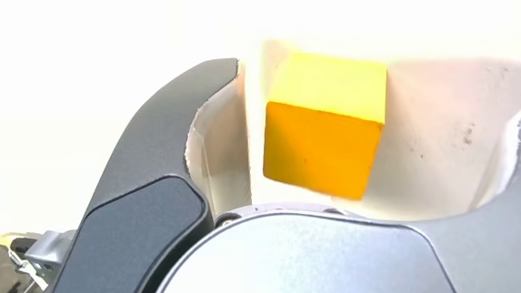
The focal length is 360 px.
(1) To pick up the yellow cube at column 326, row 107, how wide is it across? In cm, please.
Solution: 3.9 cm
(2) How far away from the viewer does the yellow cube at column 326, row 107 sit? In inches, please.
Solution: 4.8 in
